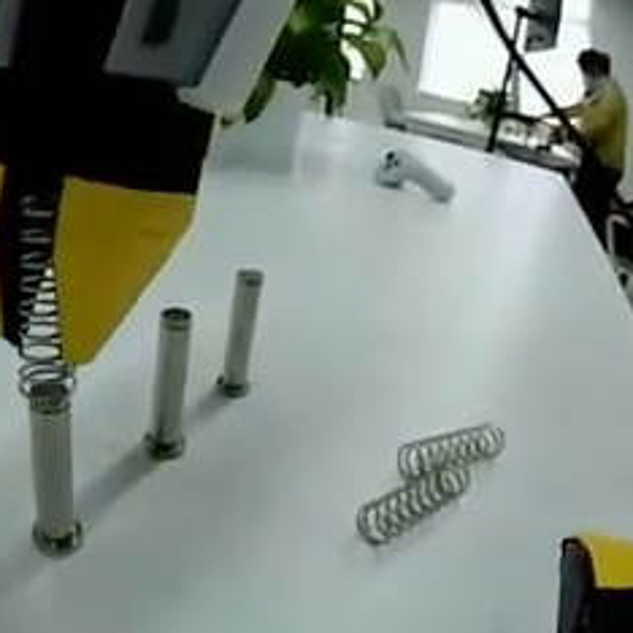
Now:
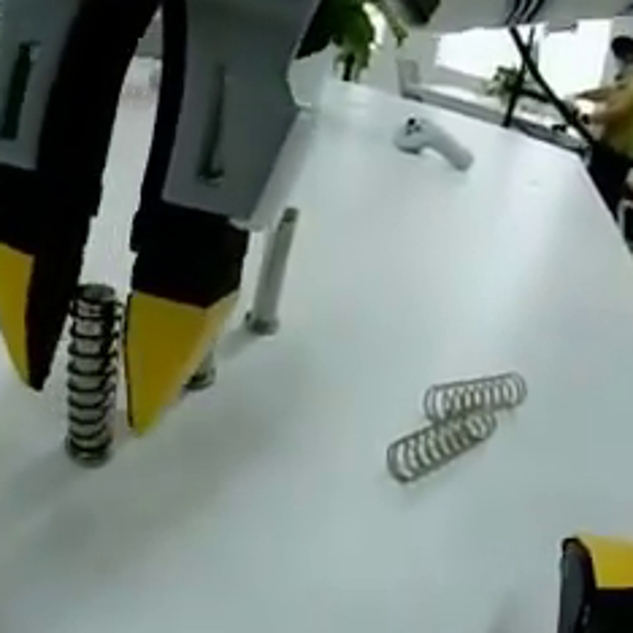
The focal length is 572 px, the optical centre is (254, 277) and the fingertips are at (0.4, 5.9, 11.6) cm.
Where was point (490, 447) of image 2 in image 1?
[467, 501]
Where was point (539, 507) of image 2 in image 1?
[519, 556]
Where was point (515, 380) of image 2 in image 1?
[492, 430]
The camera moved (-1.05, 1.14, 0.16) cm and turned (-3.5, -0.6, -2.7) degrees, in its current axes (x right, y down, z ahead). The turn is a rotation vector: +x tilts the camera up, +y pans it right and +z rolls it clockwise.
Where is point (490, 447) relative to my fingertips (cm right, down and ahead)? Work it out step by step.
Match in image 1: (467, 501)
Lens distortion: large, but it has little effect on this depth
With the camera's turn undone = (467, 501) rotated by (3.5, 0.6, 2.7) degrees = (459, 472)
Disparity in x = 459 - 490 = -31 px
Pixels from centre = 459 - 254 = 205 px
Depth = (focal length * move right - pixels from centre * move ahead) / disparity = (572 * (-1.05) - 205 * 0.16) / (-31) = (-600.6 - 32.8) / (-31) = -633.4 / (-31) = 20.4 cm
Right of the camera ≈ 9.3 cm
Down from the camera ≈ 6.7 cm
From the fingertips = (right, down, depth) - fingertips = (9.3, 6.7, 20.4) - (0.4, 5.9, 11.6) = (8.9, 0.8, 8.8) cm
If I closed now, would that point be between the fingertips? no
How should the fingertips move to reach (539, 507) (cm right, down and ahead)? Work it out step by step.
Match in image 1: (519, 556)
Lens distortion: too large to triangulate
Estimated depth ≈ 18.2 cm
Right of the camera ≈ 10.6 cm
Down from the camera ≈ 8.6 cm
From the fingertips = (right, down, depth) - fingertips = (10.6, 8.6, 18.2) - (0.4, 5.9, 11.6) = (10.2, 2.7, 6.6) cm
If I closed now, would that point be between the fingertips? no
